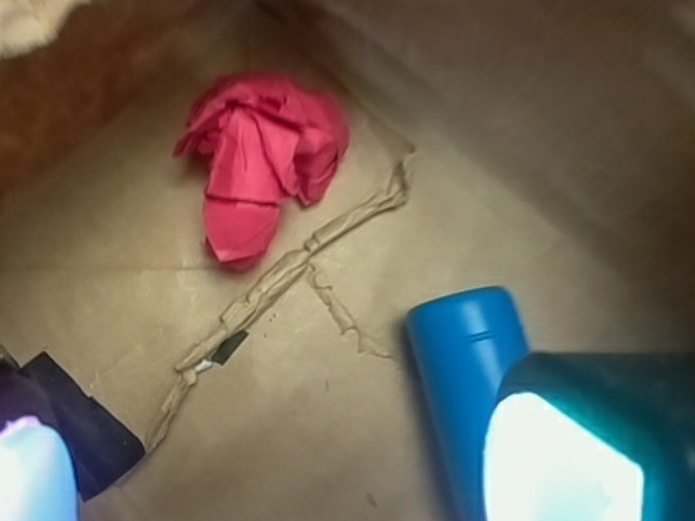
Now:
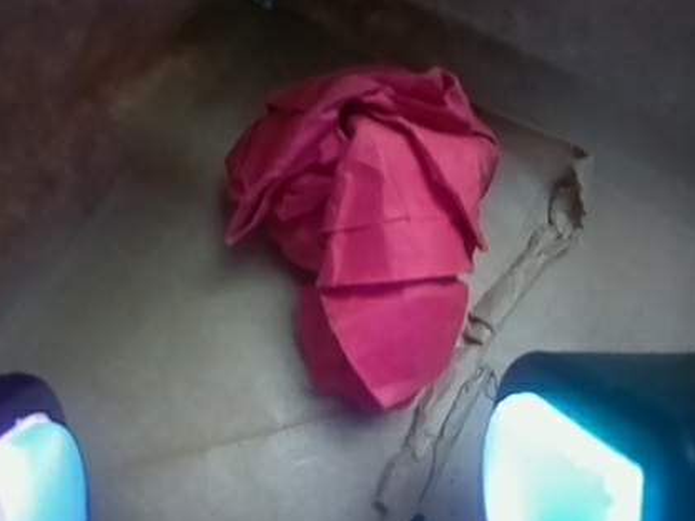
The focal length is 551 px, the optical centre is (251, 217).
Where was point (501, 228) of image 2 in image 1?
[356, 185]
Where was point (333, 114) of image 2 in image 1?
[222, 105]
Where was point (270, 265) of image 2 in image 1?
[204, 176]
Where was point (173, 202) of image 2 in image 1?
[159, 124]
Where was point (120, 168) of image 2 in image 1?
[132, 96]
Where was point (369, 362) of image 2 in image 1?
[216, 237]
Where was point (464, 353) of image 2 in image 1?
[298, 253]
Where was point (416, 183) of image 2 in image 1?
[257, 150]
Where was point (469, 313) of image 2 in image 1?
[315, 231]
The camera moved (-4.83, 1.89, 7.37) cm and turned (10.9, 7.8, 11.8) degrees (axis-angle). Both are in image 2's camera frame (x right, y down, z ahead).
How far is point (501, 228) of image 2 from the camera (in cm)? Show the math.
In image 1: (356, 185)
Lens distortion: small
With the camera's turn undone = (356, 185) rotated by (-10.9, -7.8, -11.8) degrees = (282, 276)
Disparity in x = 282 - 501 = -219 px
Pixels from centre = 282 - 251 = 31 px
Depth = (focal length · move right - pixels from centre · move ahead) / disparity = (551 · (-4.83) - 31 · 7.37) / (-219) = (-2661.33 - 228.47) / (-219) = -2889.8 / (-219) = 13.2 cm
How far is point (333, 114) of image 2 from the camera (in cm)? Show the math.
In image 1: (222, 105)
Lens distortion: small
With the camera's turn undone = (222, 105) rotated by (-10.9, -7.8, -11.8) degrees = (136, 226)
Disparity in x = 136 - 333 = -197 px
Pixels from centre = 136 - 251 = -115 px
Depth = (focal length · move right - pixels from centre · move ahead) / disparity = (551 · (-4.83) - (-115) · 7.37) / (-197) = (-2661.33 - (-847.55)) / (-197) = -1813.78 / (-197) = 9.2 cm
